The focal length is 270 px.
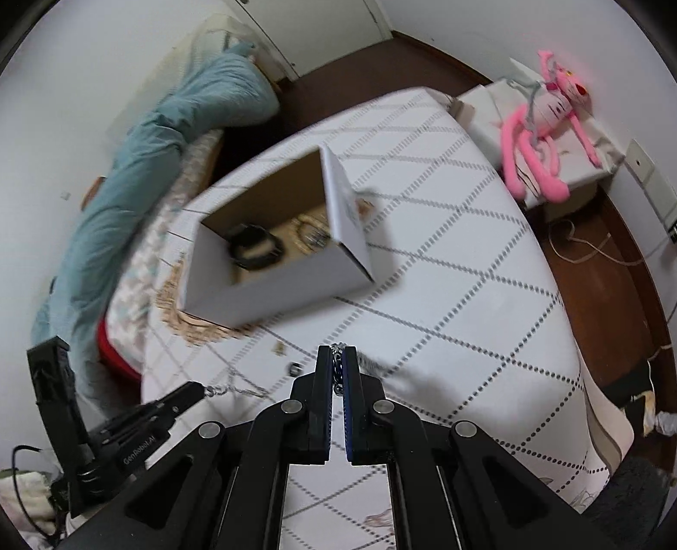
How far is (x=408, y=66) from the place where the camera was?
1159 millimetres

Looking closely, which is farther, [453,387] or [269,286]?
[269,286]

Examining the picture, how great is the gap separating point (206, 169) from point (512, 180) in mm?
841

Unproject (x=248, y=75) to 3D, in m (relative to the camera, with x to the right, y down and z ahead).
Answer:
(-0.452, -1.027, 1.014)

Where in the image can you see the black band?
(255, 248)

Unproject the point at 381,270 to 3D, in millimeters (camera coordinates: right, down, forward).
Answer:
(38, -4, 229)

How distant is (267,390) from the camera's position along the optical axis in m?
0.230

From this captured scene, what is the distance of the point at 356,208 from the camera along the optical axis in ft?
0.826

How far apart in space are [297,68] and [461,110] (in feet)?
6.518

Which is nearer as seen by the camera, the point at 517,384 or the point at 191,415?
the point at 517,384

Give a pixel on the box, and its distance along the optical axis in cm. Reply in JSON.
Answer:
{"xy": [278, 291], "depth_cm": 21.5}

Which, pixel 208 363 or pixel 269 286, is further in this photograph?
pixel 208 363

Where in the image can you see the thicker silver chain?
(336,368)

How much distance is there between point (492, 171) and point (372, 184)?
129 mm

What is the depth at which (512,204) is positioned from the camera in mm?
195

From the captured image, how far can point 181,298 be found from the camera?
0.232 meters

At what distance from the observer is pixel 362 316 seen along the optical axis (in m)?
0.220

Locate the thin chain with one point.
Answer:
(240, 389)

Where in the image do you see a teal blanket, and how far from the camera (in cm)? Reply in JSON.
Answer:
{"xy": [135, 165], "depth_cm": 46.9}

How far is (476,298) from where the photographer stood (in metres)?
0.183

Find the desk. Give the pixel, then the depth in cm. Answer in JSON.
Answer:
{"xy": [468, 274], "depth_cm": 19.3}

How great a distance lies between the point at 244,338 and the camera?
0.268m

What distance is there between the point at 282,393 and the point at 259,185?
20.7 cm
